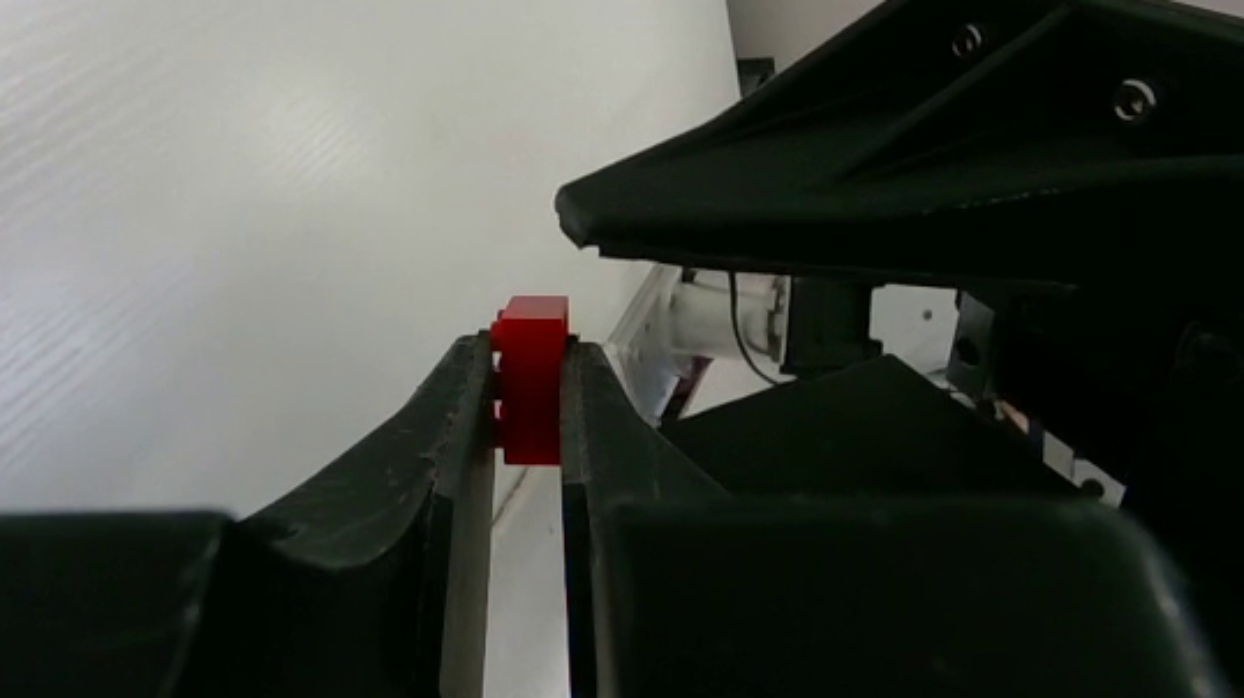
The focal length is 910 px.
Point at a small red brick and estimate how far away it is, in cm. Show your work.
Pixel: (532, 350)
Edge pixels: (529, 296), (529, 465)
Span in pixels = 465 - 296 = 169 px
Real span ≈ 2.6 cm
Depth = focal length × real span / span in pixels = 910 × 2.6 / 169 = 14.0 cm
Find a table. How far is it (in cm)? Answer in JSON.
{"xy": [172, 38], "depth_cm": 29.5}
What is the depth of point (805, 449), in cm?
16.1
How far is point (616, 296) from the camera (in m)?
0.595
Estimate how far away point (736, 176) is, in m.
0.129
